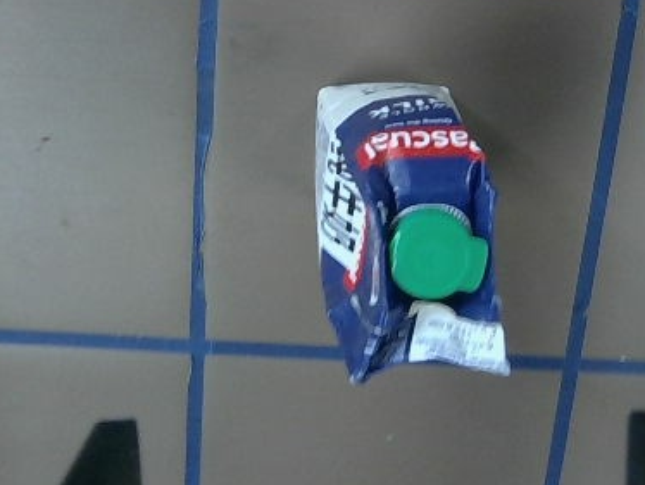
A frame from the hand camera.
Q: Is the green cap at (440, 259) within a radius of 0.068 m around the gripper fingertips? True or false?
A: false
